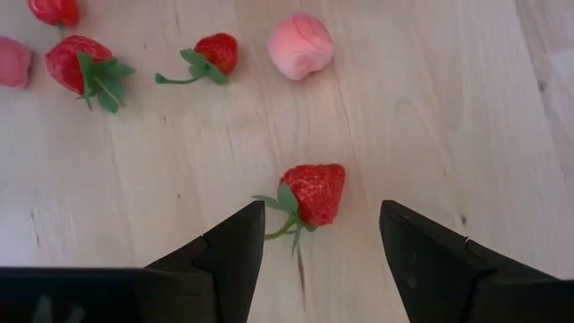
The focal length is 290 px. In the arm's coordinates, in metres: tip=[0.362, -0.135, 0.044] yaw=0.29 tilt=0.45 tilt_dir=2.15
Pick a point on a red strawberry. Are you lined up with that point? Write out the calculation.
Red strawberry: at (313, 192)
Where the gripper would land: (318, 210)
Error right in the image: about -0.003 m
Error up in the image: about 0.008 m
Image right, in the arm's axes = (cos(yaw), sin(yaw)) = (cos(0.29), sin(0.29)) = (0.958, 0.286)
Image up, in the arm's axes = (-sin(yaw), cos(yaw)) = (-0.286, 0.958)
Move = error right * image right + error up * image up = -0.003 * (0.958, 0.286) + 0.008 * (-0.286, 0.958) = (-0.005, 0.007) m
New position = tip + move = (0.362, -0.135) + (-0.005, 0.007) = (0.357, -0.128) m
Length of the move = sqrt((-0.005)^2 + 0.007^2) = 0.009 m
Lined up (within 0.02 m)? 0.009 < 0.02, so yes
